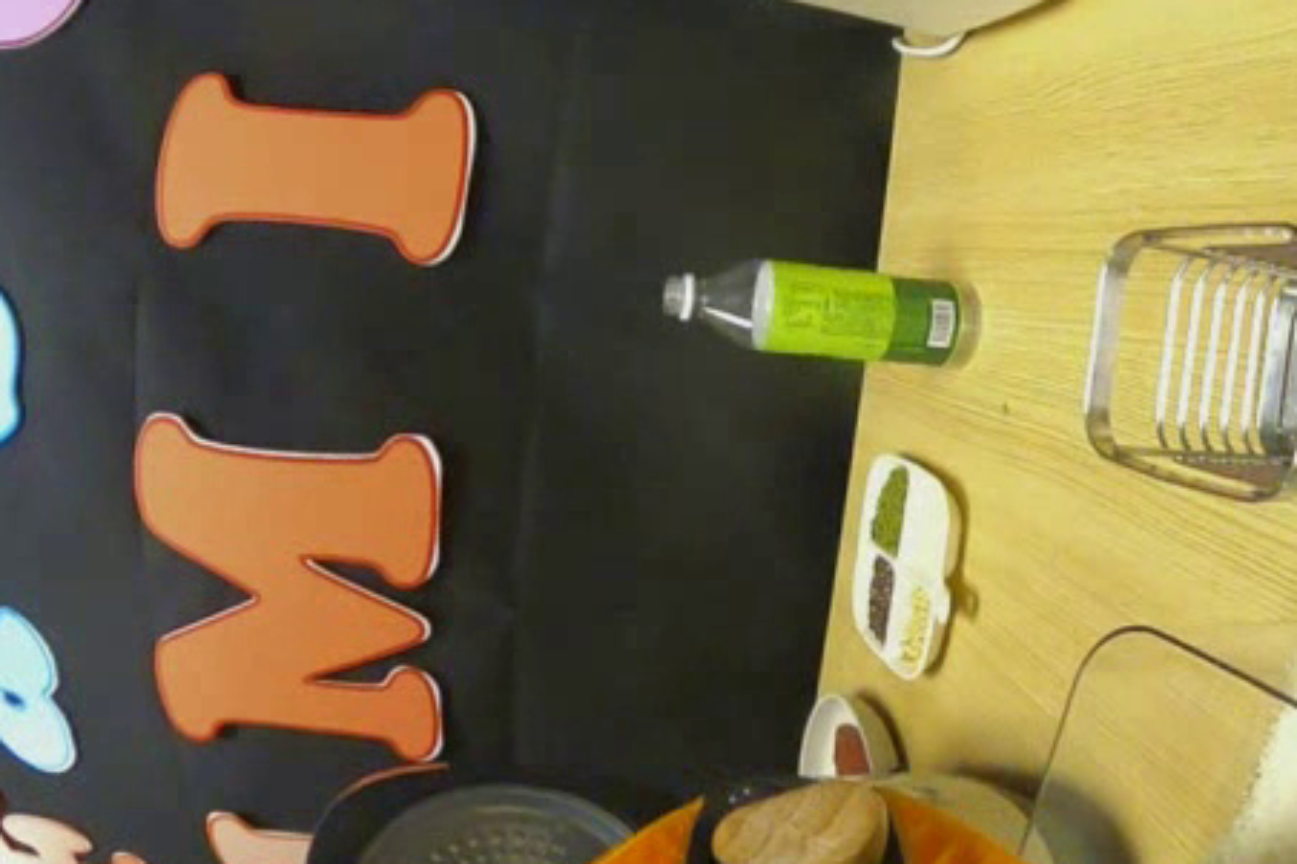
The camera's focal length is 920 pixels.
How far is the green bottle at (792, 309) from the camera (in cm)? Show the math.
True size ≈ 19.8 cm
Edges: (664, 294), (966, 330)
Size in the image = √((966 - 664)² + (330 - 294)²) = 304 px
Distance from the camera = focal length × true size / size in the image = 920 × 19.8 / 304 = 59.9 cm
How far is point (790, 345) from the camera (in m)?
0.569
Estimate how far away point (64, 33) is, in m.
0.607
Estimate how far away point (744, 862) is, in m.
0.115
